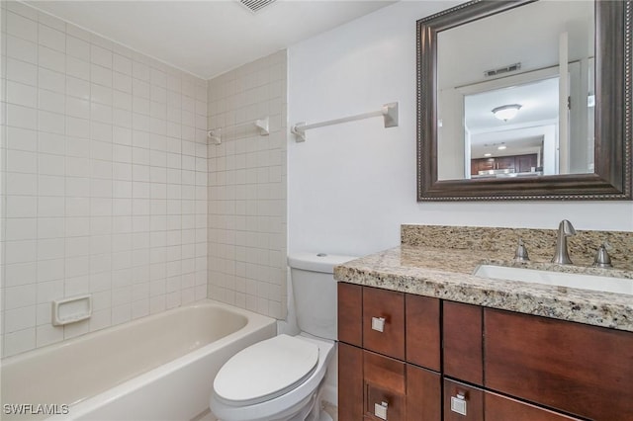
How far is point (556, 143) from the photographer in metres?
1.07

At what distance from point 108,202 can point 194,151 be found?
2.33 ft

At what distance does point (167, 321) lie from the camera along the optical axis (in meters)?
1.96

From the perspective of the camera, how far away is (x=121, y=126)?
70.7 inches

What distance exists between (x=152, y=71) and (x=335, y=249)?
175 cm

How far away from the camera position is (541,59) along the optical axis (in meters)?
1.10

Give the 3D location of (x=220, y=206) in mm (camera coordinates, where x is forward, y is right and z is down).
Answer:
(2213, -754, -35)

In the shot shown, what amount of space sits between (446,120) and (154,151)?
6.07 ft

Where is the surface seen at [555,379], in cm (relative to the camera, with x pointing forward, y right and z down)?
(59, 50, 36)

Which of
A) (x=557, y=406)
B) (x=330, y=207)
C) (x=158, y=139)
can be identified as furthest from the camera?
(x=158, y=139)

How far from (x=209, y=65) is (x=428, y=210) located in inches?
72.8

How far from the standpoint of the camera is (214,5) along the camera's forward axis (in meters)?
1.43

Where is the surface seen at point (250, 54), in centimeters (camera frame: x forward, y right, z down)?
(193, -45, -106)

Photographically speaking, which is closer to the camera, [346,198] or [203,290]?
[346,198]

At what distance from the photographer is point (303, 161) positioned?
1782 millimetres

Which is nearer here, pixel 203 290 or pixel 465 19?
pixel 465 19

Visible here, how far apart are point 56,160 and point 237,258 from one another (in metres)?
1.18

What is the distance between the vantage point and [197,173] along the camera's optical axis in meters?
2.24

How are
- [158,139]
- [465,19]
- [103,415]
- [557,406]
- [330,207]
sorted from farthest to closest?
[158,139], [330,207], [465,19], [103,415], [557,406]

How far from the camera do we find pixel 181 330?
2.03 meters

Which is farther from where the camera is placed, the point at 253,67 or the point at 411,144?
the point at 253,67

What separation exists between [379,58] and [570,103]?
857mm

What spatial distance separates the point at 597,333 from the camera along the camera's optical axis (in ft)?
1.83
